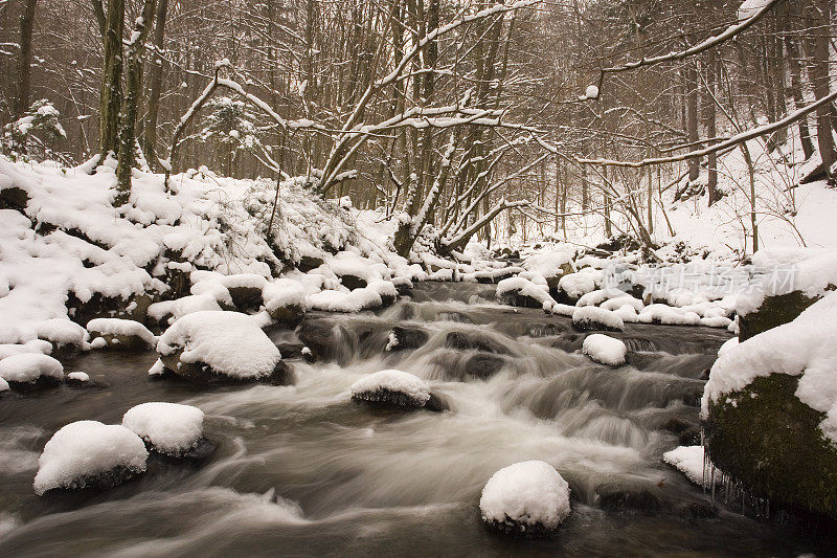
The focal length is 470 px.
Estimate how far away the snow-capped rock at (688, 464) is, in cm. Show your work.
Edges: (673, 448), (721, 482)
Actual size ≈ 37.8 cm
Size in pixels = √((721 − 673)² + (482 − 448)²) = 59 px
Depth = focal length × actual size ÷ size in pixels = 470 × 37.8 ÷ 59 = 301.1 cm
